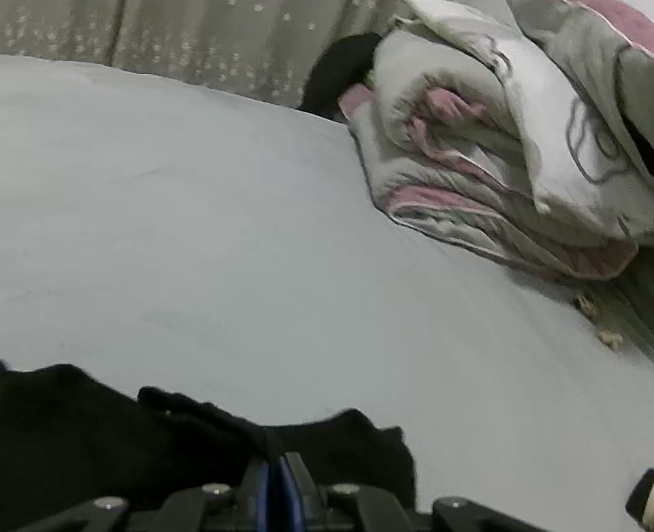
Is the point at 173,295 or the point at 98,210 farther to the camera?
the point at 98,210

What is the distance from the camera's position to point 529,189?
737 millimetres

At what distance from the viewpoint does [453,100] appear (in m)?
0.698

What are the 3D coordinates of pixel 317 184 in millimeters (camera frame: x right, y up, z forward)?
(-13, 125, 744)

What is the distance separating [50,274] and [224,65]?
191.0cm

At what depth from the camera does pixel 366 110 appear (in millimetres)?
1066

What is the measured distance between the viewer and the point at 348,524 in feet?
0.281

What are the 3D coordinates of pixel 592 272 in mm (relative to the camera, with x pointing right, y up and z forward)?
(468, 6, 777)

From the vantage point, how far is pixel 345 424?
307mm

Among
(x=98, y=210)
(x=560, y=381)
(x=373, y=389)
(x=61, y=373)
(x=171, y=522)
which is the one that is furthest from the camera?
(x=560, y=381)

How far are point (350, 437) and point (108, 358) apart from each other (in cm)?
16.3

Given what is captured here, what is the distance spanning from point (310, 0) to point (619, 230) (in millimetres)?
1762

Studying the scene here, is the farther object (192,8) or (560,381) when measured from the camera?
(192,8)

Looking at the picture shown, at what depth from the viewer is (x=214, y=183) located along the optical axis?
23.54 inches

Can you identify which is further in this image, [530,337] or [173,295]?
[530,337]

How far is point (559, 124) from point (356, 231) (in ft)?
1.164

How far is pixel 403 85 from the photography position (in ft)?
2.412

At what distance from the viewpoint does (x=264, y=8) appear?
6.299 feet

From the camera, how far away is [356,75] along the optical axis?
1.595 meters

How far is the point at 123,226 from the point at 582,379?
1.739ft

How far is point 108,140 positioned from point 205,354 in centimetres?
43.6

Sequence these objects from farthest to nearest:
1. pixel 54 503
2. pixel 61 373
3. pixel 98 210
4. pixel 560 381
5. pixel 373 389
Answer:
pixel 560 381 > pixel 98 210 > pixel 373 389 > pixel 61 373 > pixel 54 503

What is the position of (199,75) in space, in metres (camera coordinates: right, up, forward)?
(-0.530, 0.858, 1.999)
